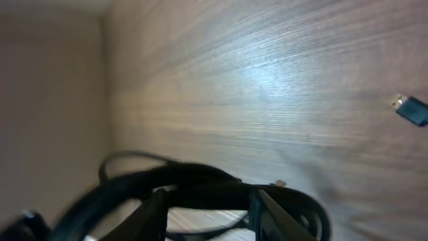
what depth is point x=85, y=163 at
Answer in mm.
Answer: 739
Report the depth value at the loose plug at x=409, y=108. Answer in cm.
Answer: 19.1
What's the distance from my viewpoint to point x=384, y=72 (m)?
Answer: 0.202
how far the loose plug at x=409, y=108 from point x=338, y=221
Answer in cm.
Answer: 14.1
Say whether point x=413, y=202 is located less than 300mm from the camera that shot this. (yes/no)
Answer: yes
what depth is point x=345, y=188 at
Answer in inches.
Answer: 9.3
